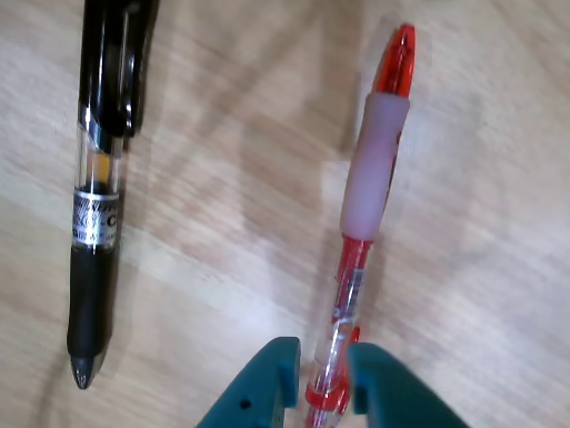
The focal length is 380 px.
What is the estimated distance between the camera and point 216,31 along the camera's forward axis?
0.464 ft

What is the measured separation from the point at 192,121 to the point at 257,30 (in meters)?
0.038

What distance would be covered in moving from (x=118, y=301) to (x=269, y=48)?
11.5cm

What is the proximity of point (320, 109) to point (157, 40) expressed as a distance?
6.2 cm

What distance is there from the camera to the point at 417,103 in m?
0.141

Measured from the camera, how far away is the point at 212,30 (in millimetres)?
141

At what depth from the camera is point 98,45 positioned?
129mm

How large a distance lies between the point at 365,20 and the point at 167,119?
0.077m

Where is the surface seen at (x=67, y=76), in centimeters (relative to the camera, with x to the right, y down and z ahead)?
(-8.0, -5.0, 14.7)

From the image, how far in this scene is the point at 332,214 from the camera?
0.481 feet

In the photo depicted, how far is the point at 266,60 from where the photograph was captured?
5.57 inches

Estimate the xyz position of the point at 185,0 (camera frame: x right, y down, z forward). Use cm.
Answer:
(-3.4, -7.2, 14.1)

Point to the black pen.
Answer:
(101, 178)

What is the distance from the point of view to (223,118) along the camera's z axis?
145mm

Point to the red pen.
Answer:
(369, 187)

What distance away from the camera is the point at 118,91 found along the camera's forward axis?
0.438 feet
